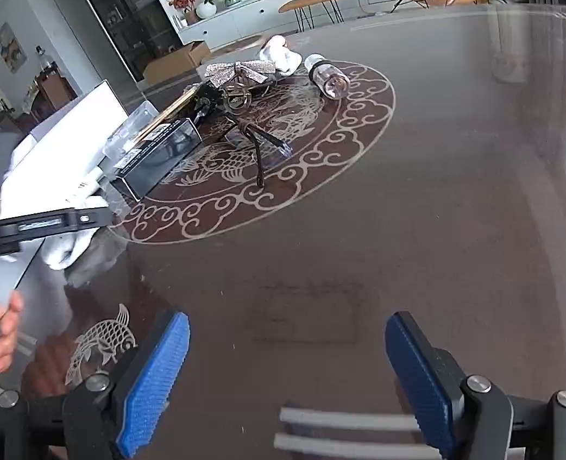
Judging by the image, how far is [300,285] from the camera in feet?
0.62

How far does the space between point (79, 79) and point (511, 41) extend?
187.09 inches

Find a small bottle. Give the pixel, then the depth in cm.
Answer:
(327, 75), 31.0 cm

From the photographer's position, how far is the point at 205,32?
2714 millimetres

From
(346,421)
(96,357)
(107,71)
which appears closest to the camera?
(346,421)

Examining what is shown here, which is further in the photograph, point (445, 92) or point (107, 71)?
point (107, 71)

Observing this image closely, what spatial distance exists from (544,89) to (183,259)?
0.36 meters

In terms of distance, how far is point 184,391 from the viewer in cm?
16.6

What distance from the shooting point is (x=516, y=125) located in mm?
206

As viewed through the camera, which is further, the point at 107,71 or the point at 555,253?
the point at 107,71

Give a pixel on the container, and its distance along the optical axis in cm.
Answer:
[61, 149], 39.9 cm

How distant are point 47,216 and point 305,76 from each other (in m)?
0.33

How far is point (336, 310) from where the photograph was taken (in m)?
0.17

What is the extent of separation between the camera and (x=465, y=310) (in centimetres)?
14.2

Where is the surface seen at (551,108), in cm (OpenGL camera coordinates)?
(23.3, 10.3, -20.4)

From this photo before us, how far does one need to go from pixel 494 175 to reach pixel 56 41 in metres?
4.90

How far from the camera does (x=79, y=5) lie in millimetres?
3001

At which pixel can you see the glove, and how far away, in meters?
[65,250], 0.289 meters

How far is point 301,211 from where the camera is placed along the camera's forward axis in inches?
8.93

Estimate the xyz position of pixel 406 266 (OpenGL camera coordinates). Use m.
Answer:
(0.067, -0.020, -0.171)
